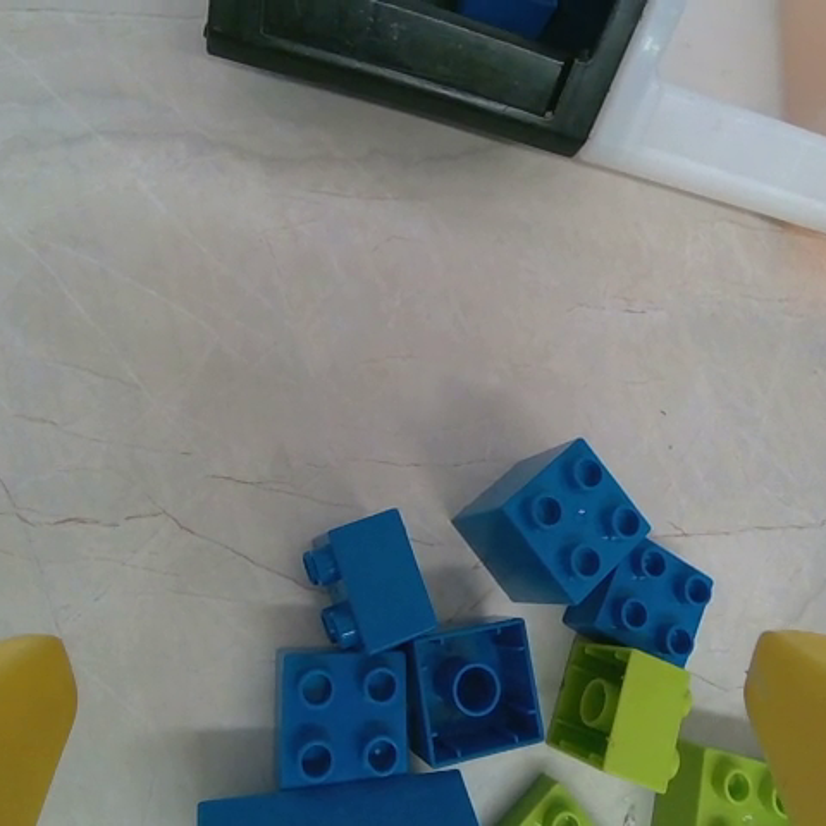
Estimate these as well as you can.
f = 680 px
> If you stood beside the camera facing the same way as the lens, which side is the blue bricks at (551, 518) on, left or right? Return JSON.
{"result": "right"}
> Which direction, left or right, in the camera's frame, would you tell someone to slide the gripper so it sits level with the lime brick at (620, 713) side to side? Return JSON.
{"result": "right"}
